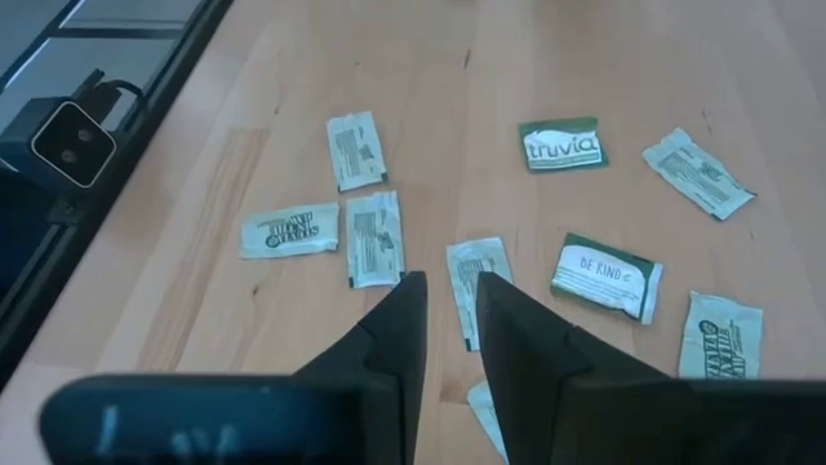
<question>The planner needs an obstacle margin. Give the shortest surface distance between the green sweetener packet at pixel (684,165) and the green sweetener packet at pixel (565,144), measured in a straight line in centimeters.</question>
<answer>2.3</answer>
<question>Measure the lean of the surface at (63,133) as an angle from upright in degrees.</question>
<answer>8</answer>
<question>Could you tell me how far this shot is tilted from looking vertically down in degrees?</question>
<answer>31</answer>
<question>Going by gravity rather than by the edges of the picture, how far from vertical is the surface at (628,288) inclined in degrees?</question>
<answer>87</answer>
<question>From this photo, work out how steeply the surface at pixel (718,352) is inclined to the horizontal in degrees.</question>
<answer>1</answer>
